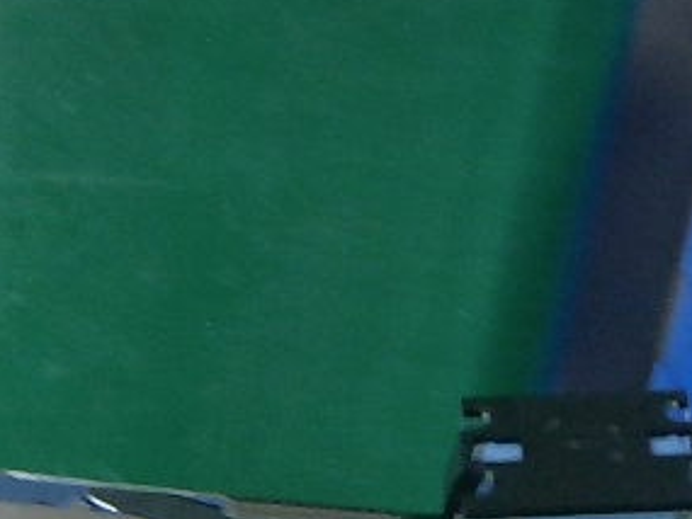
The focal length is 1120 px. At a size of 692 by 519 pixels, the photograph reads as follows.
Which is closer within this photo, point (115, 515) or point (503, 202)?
point (503, 202)

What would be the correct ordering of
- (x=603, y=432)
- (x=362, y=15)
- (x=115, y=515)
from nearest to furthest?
(x=603, y=432), (x=362, y=15), (x=115, y=515)

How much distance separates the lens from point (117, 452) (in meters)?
0.295

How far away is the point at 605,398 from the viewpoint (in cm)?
17.1

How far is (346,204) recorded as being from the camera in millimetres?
272

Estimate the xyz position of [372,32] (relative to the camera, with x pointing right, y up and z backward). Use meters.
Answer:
(0.006, 0.052, -0.255)

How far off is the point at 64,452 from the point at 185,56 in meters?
0.104

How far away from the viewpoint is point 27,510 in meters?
0.391

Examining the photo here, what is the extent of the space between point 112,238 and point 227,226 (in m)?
0.027

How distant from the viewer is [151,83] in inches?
10.52

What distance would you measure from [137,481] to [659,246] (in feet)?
0.549

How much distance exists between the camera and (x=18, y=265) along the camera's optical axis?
28.4 cm

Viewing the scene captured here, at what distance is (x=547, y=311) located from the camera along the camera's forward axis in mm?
283

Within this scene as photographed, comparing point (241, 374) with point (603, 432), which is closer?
point (603, 432)

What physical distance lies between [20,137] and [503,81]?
0.372 feet

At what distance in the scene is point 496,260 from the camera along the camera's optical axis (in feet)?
0.898

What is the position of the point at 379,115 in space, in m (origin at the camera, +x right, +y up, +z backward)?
(0.008, 0.034, -0.263)

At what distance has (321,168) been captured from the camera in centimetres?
26.9

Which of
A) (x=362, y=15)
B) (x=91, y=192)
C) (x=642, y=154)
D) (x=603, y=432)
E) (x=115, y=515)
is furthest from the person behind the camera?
(x=115, y=515)

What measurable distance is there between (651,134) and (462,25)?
105mm

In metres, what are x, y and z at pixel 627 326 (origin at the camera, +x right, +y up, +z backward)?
(0.090, -0.022, -0.355)

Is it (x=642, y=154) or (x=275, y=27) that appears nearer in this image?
(x=275, y=27)

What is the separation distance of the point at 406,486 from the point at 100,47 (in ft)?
0.434
